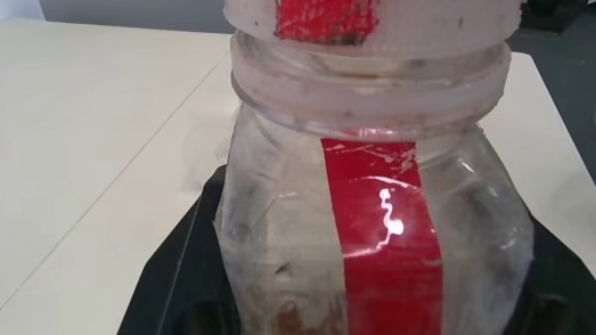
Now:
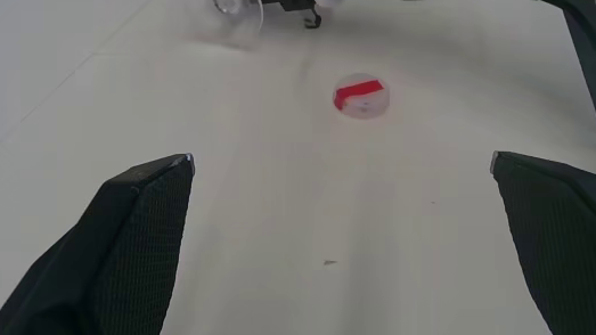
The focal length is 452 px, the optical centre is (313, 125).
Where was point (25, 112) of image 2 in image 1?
[2, 291]
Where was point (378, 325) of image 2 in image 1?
out of view
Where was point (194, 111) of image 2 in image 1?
hidden
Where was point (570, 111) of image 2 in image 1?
[593, 244]
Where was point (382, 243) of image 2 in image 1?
out of view
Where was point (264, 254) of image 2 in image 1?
out of view
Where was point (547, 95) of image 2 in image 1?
[565, 226]
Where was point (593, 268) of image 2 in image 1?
on the gripper
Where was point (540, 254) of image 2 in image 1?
on the gripper
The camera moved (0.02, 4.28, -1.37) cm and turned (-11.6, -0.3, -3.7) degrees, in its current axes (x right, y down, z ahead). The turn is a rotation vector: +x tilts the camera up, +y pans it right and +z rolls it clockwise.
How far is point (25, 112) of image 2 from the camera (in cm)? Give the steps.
In image 1: (2, 291)
Lens distortion: too large to triangulate
Depth ≈ 30.9 cm
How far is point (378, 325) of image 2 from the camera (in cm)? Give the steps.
In image 1: out of view, so can't triangulate
Depth ≈ 21.8 cm
